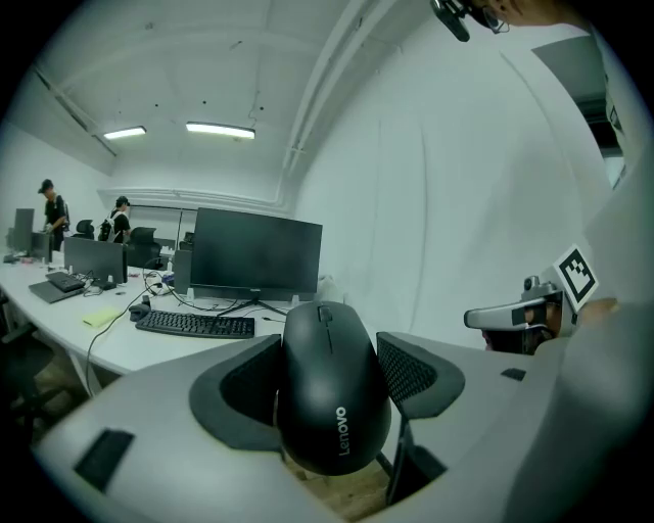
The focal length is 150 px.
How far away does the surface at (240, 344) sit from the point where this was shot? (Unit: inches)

3.0

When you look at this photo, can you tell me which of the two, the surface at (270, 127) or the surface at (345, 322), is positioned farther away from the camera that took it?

surface at (270, 127)

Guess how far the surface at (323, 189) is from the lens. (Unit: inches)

65.9

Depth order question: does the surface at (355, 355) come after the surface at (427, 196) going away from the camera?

no

